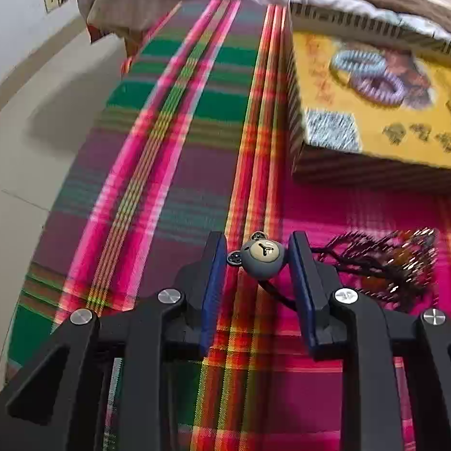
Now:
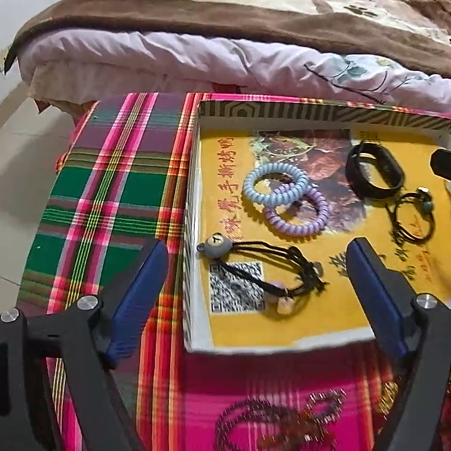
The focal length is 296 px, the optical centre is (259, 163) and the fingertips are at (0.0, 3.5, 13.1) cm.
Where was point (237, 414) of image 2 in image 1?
[341, 248]
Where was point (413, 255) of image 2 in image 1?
out of view
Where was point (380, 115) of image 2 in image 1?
[437, 43]
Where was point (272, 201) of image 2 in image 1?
[358, 73]
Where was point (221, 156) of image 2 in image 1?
[307, 44]
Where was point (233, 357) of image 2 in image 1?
[331, 188]
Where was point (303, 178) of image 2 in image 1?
[383, 62]
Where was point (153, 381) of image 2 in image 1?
[248, 204]
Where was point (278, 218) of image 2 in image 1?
[364, 86]
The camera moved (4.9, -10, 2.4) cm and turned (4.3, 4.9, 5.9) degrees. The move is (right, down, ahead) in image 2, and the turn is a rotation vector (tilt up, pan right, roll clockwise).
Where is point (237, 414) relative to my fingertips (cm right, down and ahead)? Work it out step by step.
Same point in image 1: (341, 248)
Lens distortion: too large to triangulate
Estimated depth ≈ 13.1 cm
Right of the camera ≈ -1.3 cm
Down from the camera ≈ 15.3 cm
From the fingertips = (right, down, depth) - fingertips = (-1.3, 15.3, 13.1) - (0.0, 3.5, 13.1) = (-1.3, 11.8, 0.0) cm
If I closed now, would that point be between the fingertips? no
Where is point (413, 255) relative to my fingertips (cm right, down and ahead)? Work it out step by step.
Same point in image 1: out of view, so can't triangulate
Estimated depth ≈ 22.2 cm
Right of the camera ≈ 13.3 cm
Down from the camera ≈ 8.0 cm
From the fingertips = (right, down, depth) - fingertips = (13.3, 8.0, 22.2) - (0.0, 3.5, 13.1) = (13.3, 4.5, 9.1) cm
If I closed now, would that point be between the fingertips? no
